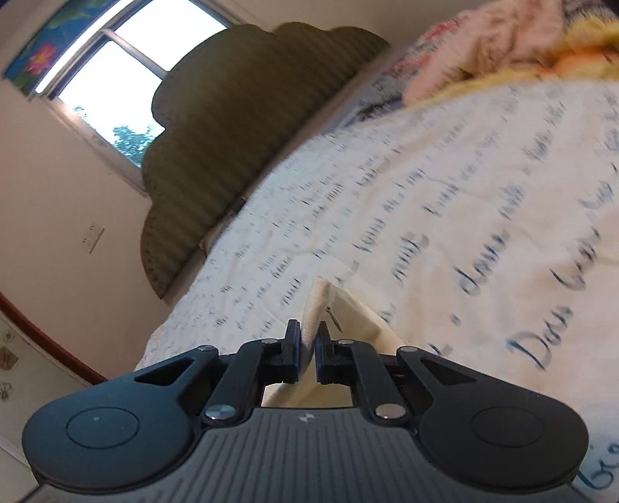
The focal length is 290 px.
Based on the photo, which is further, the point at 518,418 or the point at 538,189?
the point at 538,189

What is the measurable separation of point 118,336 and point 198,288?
1.264 m

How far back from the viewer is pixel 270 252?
1.457 ft

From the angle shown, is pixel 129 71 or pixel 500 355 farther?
pixel 129 71

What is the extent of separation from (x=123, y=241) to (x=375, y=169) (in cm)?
152.9

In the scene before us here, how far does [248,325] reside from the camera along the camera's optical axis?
13.70 inches

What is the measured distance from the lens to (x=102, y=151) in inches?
49.62

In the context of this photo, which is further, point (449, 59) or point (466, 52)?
point (449, 59)

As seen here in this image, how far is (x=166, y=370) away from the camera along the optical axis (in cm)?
7.1

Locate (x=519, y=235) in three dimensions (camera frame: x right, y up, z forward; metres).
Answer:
(0.138, 0.016, 0.152)

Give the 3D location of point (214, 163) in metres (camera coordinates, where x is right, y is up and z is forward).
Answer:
(-0.492, 0.515, 1.435)

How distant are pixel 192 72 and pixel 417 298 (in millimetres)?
1681

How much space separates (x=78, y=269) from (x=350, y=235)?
67.88 inches

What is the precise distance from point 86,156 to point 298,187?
4.842 ft

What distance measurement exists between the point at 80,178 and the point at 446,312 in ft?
5.937

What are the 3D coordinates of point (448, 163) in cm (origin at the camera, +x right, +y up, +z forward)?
(13.7, 9.4, 24.6)

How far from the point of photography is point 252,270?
458 mm

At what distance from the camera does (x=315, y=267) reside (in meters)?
0.314

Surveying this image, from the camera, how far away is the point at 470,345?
14.1 centimetres

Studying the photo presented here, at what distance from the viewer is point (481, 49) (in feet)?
1.099

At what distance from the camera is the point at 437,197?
0.231 meters

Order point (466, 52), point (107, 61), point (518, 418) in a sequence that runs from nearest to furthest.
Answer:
point (518, 418) < point (466, 52) < point (107, 61)

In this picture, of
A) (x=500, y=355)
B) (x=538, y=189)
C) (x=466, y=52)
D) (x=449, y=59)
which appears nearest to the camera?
(x=500, y=355)
